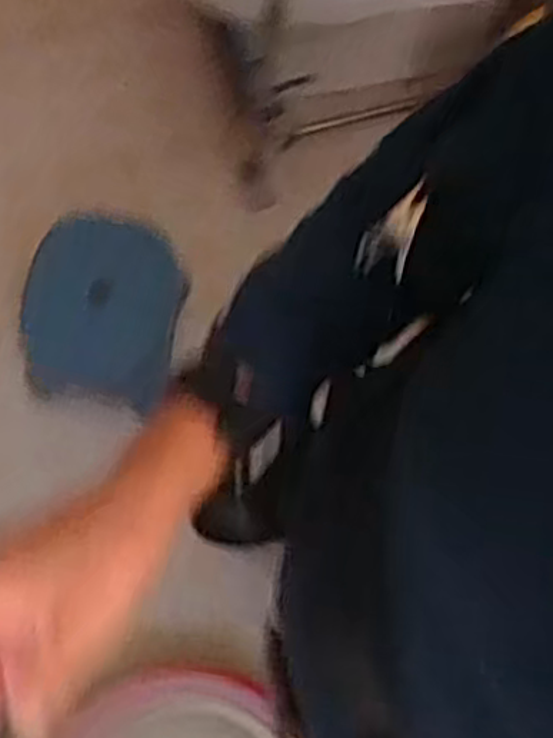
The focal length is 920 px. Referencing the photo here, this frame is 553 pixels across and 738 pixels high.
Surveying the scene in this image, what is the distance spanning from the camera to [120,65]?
1.51m

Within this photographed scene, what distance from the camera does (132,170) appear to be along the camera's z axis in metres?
1.58

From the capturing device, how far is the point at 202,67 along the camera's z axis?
1521mm

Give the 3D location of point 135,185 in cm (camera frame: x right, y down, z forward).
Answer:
(-25.1, -32.6, 159.1)

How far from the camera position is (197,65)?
1.52 m

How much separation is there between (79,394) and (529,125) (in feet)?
3.74

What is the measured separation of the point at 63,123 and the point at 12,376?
463 millimetres

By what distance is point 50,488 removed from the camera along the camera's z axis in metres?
1.68

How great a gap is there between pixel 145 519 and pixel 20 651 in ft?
0.27

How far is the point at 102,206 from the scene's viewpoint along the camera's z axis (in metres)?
1.58

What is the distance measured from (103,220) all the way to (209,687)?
0.65 metres

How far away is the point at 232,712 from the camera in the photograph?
1277 mm

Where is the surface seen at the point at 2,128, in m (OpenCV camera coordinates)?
(-0.468, -0.409, 1.503)

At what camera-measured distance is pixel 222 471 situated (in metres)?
0.47

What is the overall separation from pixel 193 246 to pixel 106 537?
121.1 centimetres

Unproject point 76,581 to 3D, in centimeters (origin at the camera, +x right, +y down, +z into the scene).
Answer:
(-9.4, 9.6, 45.0)

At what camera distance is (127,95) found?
1536mm
